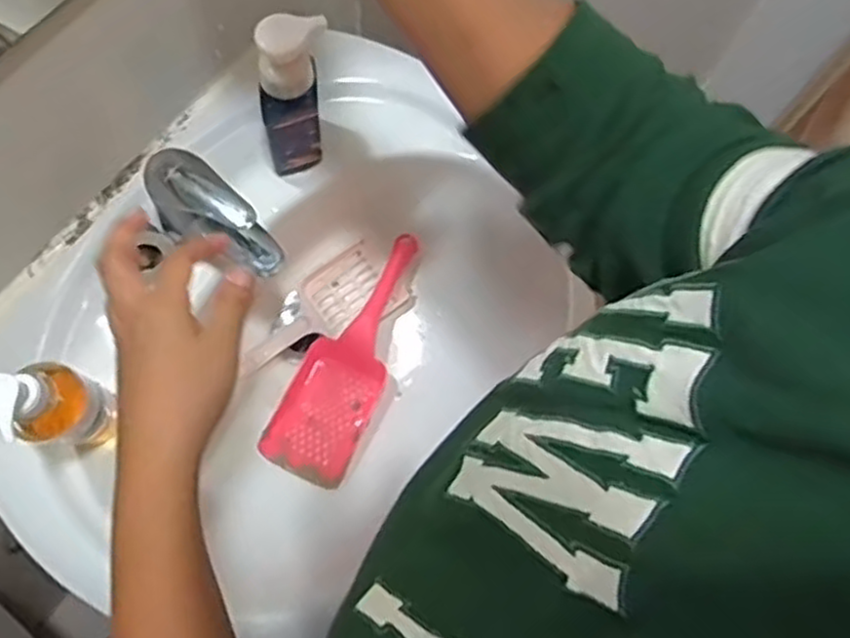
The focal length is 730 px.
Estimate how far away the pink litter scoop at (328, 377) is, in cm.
75.2
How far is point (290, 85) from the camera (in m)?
0.59
